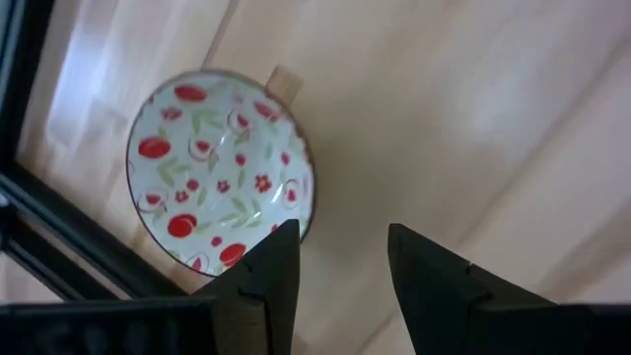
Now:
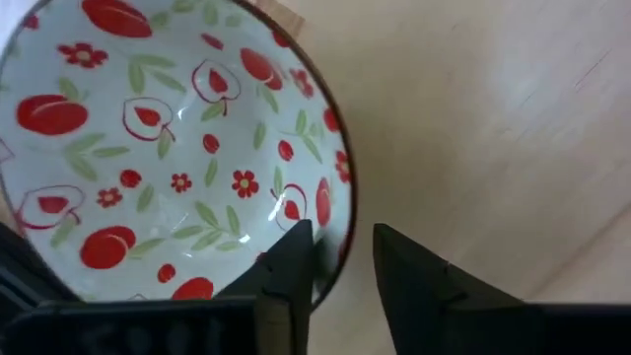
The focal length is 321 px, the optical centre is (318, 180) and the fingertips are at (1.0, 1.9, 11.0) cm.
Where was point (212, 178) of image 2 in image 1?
[242, 182]
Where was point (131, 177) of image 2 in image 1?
[193, 183]
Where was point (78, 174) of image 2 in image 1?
[165, 181]
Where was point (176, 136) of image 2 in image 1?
[220, 156]
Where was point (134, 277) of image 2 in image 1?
[198, 243]
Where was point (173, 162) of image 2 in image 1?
[217, 173]
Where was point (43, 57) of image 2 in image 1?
[153, 117]
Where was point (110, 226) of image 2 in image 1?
[182, 213]
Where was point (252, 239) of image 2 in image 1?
[269, 217]
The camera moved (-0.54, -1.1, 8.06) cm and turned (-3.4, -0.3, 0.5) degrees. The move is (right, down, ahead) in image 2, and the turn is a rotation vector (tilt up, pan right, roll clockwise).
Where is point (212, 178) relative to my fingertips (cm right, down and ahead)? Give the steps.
Match in image 1: (242, 182)
Lens distortion: small
With the camera's turn undone = (242, 182) rotated by (3.4, 0.3, -0.5) degrees = (244, 164)
Disparity in x = 244 - 212 = 32 px
Pixels from centre = 244 - 318 = -74 px
Depth = (focal length * move right - pixels from centre * move ahead) / disparity = (321 * (-0.54) - (-74) * 8.06) / 32 = (-173.34 - (-596.44)) / 32 = 423.1 / 32 = 13.2 cm
Right of the camera = (x - centre x) * depth / focal length = (212 - 318) * 13.2 / 321 = -4.4 cm
Down from the camera = (y - centre y) * depth / focal length = (178 - 180) * 13.2 / 321 = -0.1 cm
From the fingertips = (right, down, depth) - fingertips = (-4.4, -0.1, 13.2) - (1.0, 1.9, 11.0) = (-5.4, -2.0, 2.2) cm
If I closed now, would that point be between the fingertips? no
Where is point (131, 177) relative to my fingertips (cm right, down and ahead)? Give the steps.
Match in image 1: (193, 183)
Lens distortion: small
With the camera's turn undone = (193, 183) rotated by (3.4, 0.3, -0.5) degrees = (195, 165)
Disparity in x = 195 - 131 = 64 px
Pixels from centre = 195 - 318 = -123 px
Depth = (focal length * move right - pixels from centre * move ahead) / disparity = (321 * (-0.54) - (-123) * 8.06) / 64 = (-173.34 - (-991.38)) / 64 = 818.04 / 64 = 12.8 cm
Right of the camera = (x - centre x) * depth / focal length = (131 - 318) * 12.8 / 321 = -7.5 cm
Down from the camera = (y - centre y) * depth / focal length = (177 - 180) * 12.8 / 321 = -0.1 cm
From the fingertips = (right, down, depth) - fingertips = (-7.5, -0.1, 12.8) - (1.0, 1.9, 11.0) = (-8.5, -2.0, 1.8) cm
If I closed now, would that point be between the fingertips? no
